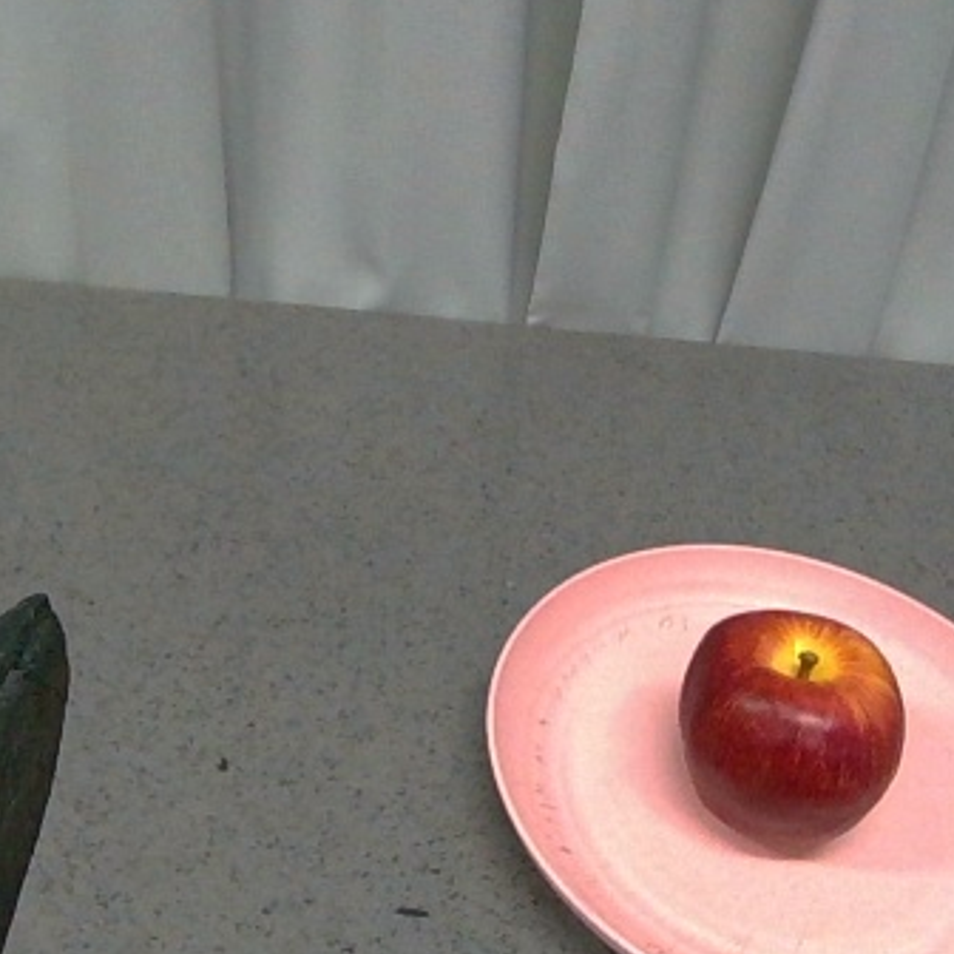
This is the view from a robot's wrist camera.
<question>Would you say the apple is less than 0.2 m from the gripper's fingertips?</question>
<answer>No.</answer>
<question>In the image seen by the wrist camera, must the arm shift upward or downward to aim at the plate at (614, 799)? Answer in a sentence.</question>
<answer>For the fingers to point right at the plate, the wrist-cam view says move down.</answer>
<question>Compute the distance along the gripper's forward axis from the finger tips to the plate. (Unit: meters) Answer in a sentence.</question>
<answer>In the gripper's forward direction, the gap from the tips to the plate measures 0.23 m.</answer>
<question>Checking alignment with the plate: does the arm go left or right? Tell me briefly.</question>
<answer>Measured against the claw, the plate lies right.</answer>
